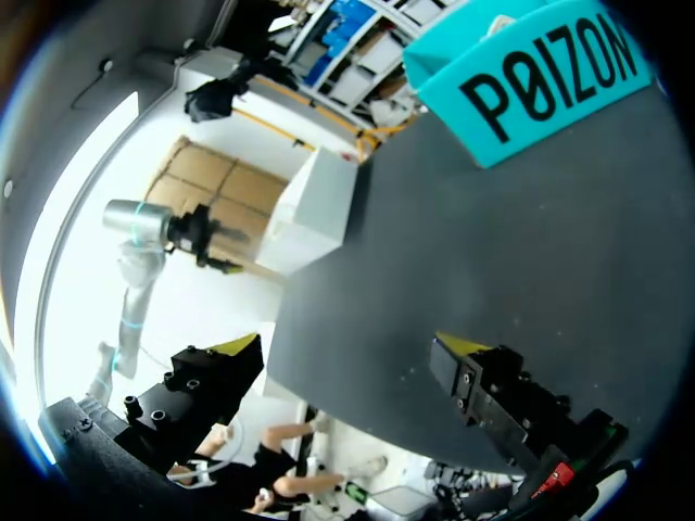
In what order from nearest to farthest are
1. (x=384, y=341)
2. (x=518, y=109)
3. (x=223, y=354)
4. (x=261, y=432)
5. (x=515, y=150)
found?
(x=223, y=354) < (x=518, y=109) < (x=515, y=150) < (x=384, y=341) < (x=261, y=432)

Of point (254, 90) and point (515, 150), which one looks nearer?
point (515, 150)

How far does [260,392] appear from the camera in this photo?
109.4 centimetres

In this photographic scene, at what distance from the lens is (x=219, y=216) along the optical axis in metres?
1.422

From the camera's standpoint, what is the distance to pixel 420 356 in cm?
26.5

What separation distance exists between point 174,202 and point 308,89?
5.327 ft

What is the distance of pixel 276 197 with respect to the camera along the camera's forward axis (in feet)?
5.553

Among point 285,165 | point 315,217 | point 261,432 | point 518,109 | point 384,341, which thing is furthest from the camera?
point 285,165

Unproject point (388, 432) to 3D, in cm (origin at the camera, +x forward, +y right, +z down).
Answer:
(24.6, 5.3, 23.8)

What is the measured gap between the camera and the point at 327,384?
40.5cm

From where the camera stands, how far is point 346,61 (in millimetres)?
1828

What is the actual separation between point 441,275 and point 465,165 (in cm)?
18.2

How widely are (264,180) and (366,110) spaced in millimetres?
1437

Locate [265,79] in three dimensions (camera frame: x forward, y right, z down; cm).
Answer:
(141.8, -70.7, -150.6)

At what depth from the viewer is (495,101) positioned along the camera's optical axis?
0.585ft

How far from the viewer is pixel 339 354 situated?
412mm

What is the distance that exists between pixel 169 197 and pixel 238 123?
3.481 ft

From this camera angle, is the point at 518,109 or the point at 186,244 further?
the point at 186,244

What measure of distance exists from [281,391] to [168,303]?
95.8 centimetres

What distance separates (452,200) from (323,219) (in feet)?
1.080

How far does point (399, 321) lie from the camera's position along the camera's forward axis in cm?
32.3

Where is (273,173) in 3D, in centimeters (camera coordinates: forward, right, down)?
(174.4, -62.9, -70.3)

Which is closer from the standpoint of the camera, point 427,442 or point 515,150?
point 427,442
